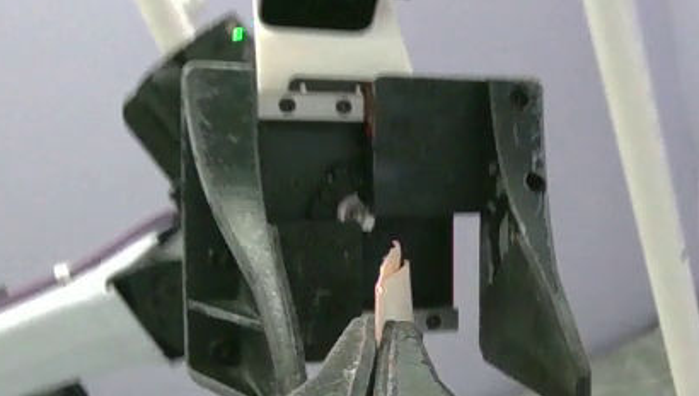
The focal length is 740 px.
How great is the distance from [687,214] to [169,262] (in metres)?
0.833

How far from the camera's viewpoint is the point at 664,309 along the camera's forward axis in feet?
1.489

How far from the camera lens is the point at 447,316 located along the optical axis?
0.282 m

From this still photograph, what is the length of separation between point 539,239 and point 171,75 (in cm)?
18.1

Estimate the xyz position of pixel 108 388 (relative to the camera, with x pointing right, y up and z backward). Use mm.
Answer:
(-272, -217, -852)

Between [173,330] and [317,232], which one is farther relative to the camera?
[173,330]

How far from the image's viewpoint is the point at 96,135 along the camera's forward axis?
82.3 centimetres

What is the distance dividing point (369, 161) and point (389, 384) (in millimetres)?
168

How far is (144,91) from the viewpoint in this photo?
0.343 m

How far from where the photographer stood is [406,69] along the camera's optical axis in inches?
10.90

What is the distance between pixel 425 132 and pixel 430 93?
1.4cm

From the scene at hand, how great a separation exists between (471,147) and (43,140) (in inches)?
25.83

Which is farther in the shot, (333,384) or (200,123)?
(200,123)

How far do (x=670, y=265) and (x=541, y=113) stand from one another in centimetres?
22.6

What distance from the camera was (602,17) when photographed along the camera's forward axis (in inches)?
15.33

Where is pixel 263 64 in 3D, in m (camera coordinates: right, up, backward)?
(-0.030, 0.047, -0.269)

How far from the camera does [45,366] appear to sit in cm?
45.3

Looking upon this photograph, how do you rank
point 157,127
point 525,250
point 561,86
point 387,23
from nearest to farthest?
point 525,250 < point 387,23 < point 157,127 < point 561,86

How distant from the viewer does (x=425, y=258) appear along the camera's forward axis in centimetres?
27.9

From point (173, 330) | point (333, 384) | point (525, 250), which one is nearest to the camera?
point (333, 384)

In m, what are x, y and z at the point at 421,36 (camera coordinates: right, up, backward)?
(0.082, 0.178, -0.831)

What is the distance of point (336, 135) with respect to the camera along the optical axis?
272 millimetres

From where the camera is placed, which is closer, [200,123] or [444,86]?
[200,123]
